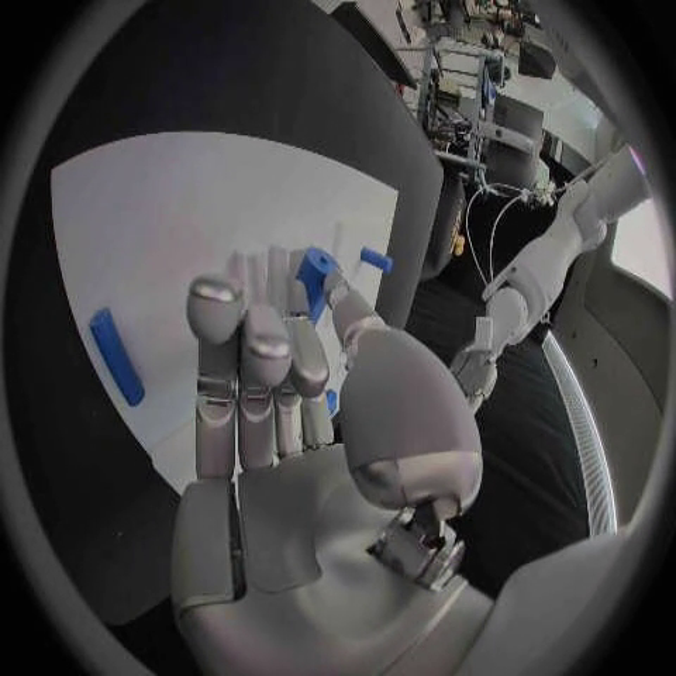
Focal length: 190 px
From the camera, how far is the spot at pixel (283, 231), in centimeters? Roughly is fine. Depth: 15 cm.
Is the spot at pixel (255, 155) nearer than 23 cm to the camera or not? yes
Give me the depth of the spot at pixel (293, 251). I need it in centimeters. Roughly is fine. The depth is 16 cm.
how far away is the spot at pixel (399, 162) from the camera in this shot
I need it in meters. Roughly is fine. About 0.25 m.
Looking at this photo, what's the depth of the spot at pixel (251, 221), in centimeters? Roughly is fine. I'd estimate 12 cm.
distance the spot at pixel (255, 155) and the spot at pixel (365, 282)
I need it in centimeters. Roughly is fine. 22 cm
